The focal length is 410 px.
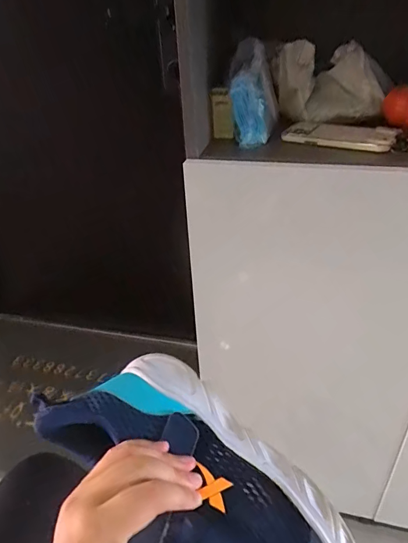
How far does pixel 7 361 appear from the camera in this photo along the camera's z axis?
136.5 cm

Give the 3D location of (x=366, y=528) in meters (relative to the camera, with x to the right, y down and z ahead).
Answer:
(0.366, 0.578, 0.918)

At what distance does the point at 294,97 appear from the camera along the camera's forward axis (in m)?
0.628

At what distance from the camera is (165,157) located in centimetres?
48.8

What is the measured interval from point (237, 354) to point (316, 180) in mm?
362

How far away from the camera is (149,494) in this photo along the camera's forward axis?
252mm

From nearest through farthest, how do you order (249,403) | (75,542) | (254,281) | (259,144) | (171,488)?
1. (75,542)
2. (171,488)
3. (259,144)
4. (254,281)
5. (249,403)

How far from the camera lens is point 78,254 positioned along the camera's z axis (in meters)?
1.406

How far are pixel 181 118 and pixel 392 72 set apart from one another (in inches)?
12.65

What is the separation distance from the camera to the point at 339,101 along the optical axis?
614mm

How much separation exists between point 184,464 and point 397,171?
46.7 centimetres

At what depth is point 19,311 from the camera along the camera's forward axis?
1610mm

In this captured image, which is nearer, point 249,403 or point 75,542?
point 75,542

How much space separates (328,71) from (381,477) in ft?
2.454

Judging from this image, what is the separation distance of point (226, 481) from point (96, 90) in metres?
0.288

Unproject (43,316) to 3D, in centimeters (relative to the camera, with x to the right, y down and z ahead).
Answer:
(-63.8, 18.0, 164.5)

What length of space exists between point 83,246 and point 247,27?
923 mm

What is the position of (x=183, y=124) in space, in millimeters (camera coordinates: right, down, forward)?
(-25, -183, 515)

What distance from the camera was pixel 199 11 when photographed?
491mm

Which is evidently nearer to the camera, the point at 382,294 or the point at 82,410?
the point at 82,410

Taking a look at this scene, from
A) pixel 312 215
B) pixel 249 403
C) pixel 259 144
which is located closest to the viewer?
pixel 259 144

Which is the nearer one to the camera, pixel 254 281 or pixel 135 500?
pixel 135 500

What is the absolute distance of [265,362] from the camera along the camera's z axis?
79.8cm
